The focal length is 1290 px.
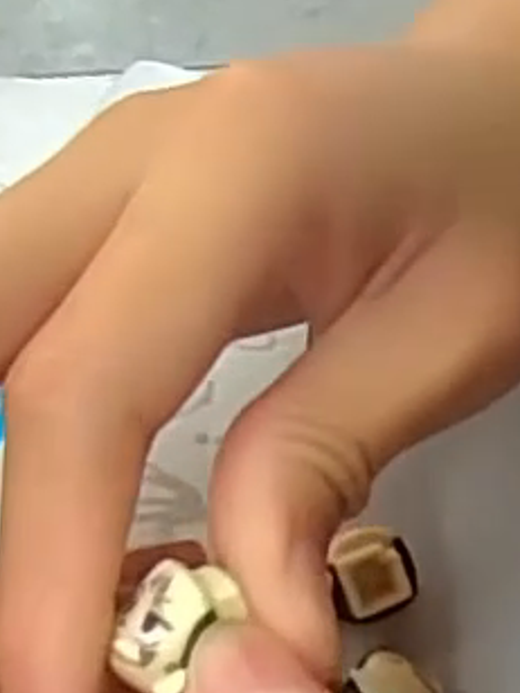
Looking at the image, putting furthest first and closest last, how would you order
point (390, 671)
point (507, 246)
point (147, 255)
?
point (390, 671), point (507, 246), point (147, 255)

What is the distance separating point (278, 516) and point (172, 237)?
0.03 metres

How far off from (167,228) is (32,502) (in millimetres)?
34

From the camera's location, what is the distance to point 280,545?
0.15 m

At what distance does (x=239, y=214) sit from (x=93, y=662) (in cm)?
5.2

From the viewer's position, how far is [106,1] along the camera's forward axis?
0.30 metres

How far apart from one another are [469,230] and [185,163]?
0.04 metres

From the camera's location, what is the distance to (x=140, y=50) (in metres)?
0.30

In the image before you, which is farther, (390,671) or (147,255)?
(390,671)

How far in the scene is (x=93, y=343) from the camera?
0.14 meters

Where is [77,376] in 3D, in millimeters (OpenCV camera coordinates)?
(-20, 3, 143)

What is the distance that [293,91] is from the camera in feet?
0.50

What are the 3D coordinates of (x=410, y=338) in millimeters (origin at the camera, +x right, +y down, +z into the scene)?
(19, -1, 166)

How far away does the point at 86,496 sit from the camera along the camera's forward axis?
14.0 centimetres

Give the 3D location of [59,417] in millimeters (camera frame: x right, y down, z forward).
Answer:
(-22, 8, 141)

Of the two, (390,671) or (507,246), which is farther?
(390,671)

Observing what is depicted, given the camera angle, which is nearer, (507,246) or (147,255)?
(147,255)

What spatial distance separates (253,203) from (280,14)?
0.17 meters

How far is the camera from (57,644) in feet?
0.45

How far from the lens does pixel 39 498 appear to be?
0.458 ft

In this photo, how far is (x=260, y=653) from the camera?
13.7 cm

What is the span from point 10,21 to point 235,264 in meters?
0.18

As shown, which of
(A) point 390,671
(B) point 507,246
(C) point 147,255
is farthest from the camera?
(A) point 390,671
